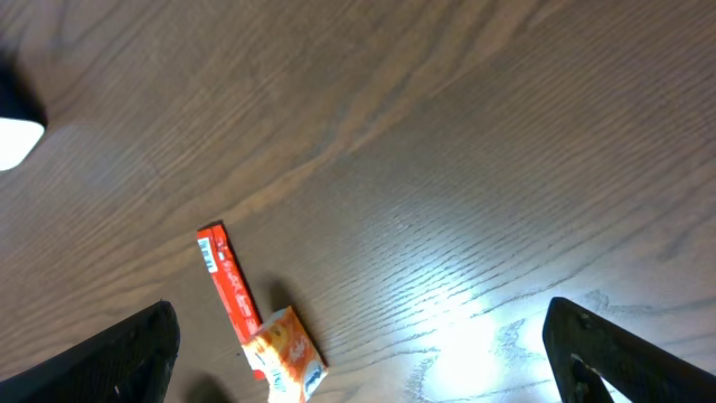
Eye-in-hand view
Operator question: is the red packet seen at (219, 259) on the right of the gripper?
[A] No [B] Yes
[A] No

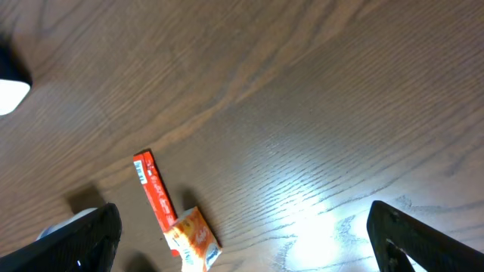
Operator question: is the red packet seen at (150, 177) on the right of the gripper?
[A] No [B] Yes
[A] No

